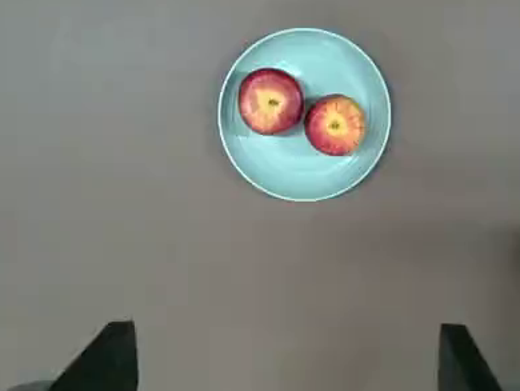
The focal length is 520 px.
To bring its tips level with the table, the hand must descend 475 mm.
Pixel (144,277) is 0 mm above the table.
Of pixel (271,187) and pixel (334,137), pixel (334,137) is higher.
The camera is 624 mm above the table.
